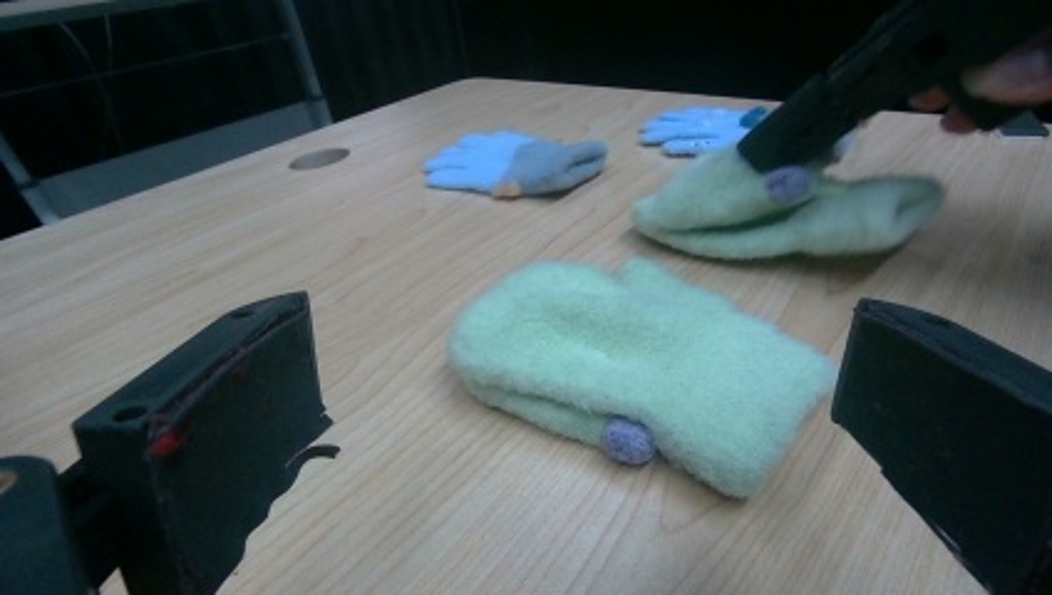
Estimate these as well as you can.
<question>I'm curious how wide the fuzzy pale-green wool glove near (624,358) is.</question>
<answer>0.106 m</answer>
<question>Where along the depth axis is the blue glove near (504,164), counting from the camera?</question>
<answer>0.348 m</answer>
<question>Please report the distance between the lens and the fuzzy pale-green wool glove near (624,358).</question>
<answer>0.171 m</answer>
